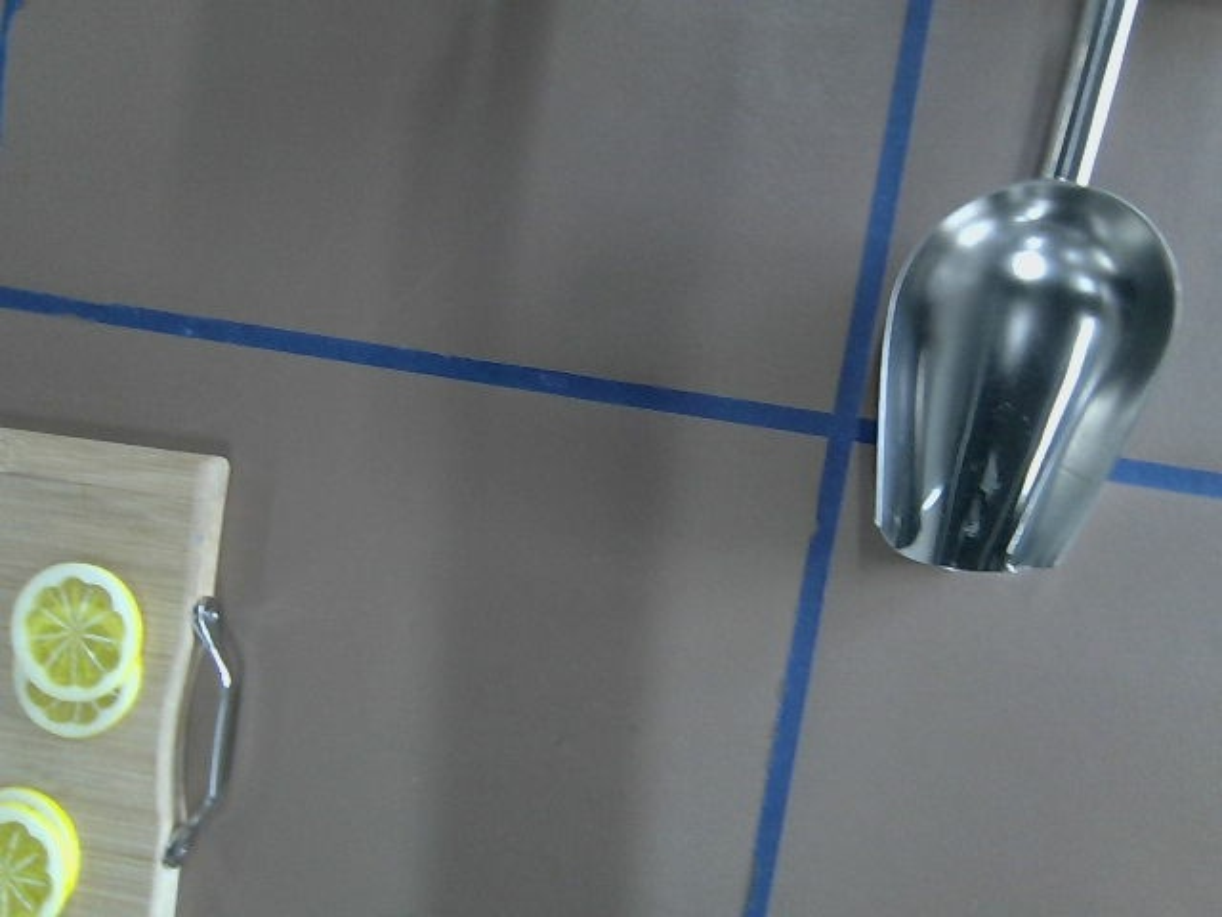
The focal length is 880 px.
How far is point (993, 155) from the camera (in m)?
0.356
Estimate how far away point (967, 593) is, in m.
0.358
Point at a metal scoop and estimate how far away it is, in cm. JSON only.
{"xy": [1033, 306], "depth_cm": 31.4}
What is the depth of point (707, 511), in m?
0.370
